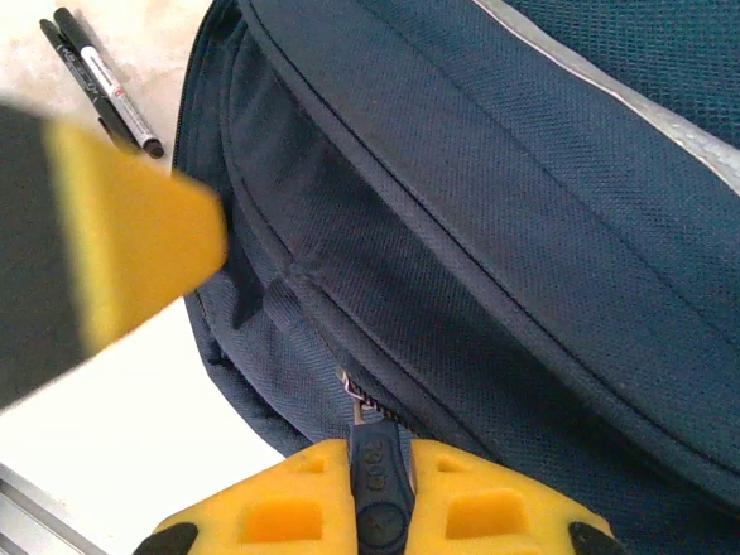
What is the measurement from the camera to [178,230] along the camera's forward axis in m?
0.092

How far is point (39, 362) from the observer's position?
0.070m

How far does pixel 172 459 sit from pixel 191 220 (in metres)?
0.215

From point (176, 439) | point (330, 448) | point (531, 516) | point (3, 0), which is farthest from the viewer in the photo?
point (3, 0)

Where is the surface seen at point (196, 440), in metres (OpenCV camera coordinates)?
(-0.093, 0.088, 0.263)

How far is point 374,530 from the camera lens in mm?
67

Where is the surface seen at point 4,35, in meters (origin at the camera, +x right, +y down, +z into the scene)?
(-0.272, -0.180, 0.364)

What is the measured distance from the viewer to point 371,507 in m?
0.070

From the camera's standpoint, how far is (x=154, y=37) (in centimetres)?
30.7

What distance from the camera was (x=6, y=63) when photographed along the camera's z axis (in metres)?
0.359

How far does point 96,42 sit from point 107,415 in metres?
0.243

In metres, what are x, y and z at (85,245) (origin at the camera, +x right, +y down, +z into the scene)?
(-0.043, -0.005, 0.073)

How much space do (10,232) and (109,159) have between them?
18mm

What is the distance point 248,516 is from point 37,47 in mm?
408

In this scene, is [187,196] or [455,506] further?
[187,196]

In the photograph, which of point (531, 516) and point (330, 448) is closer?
point (531, 516)

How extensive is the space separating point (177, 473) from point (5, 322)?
0.228m

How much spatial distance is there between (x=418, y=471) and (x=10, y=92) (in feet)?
1.371

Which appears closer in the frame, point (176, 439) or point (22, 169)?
point (22, 169)

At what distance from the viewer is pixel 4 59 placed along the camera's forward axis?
1.183 ft

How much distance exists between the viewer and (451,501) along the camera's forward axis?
7.0cm

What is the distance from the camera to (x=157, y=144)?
11.46 inches

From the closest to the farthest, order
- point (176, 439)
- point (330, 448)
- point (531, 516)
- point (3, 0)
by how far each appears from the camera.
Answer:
1. point (531, 516)
2. point (330, 448)
3. point (176, 439)
4. point (3, 0)
